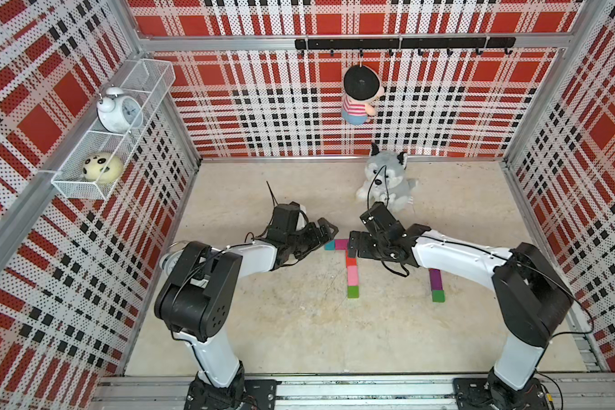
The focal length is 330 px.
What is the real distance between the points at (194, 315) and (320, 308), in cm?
45.6
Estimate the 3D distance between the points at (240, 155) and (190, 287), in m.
0.826
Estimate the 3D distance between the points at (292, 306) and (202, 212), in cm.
45.5
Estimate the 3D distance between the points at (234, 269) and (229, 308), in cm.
7.1
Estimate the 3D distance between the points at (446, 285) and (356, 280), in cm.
25.0
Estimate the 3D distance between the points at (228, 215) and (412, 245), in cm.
67.4
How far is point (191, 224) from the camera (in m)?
1.069
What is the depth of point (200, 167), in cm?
123.2
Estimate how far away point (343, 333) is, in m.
0.851
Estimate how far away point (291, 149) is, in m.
1.279
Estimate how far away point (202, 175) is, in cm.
121.9
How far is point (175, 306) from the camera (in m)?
0.490
